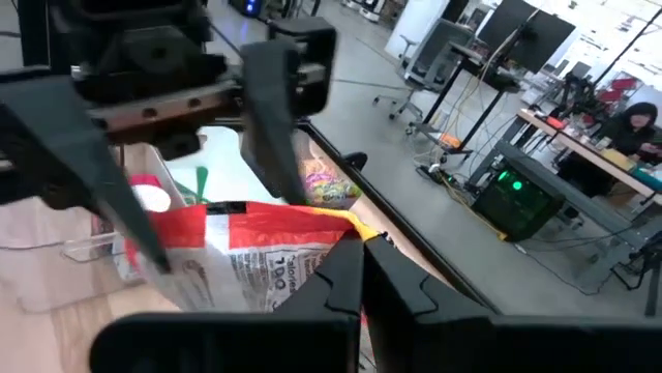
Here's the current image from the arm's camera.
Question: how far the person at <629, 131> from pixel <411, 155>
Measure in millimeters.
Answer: 1734 millimeters.

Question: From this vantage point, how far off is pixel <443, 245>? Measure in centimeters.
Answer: 237.0 centimeters.

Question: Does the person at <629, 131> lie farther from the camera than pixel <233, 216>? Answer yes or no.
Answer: Yes.

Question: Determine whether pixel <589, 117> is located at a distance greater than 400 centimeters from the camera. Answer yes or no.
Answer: No.

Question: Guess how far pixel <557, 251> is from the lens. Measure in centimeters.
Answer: 298.3 centimeters.

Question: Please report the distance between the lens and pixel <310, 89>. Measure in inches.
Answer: 8.0 inches.

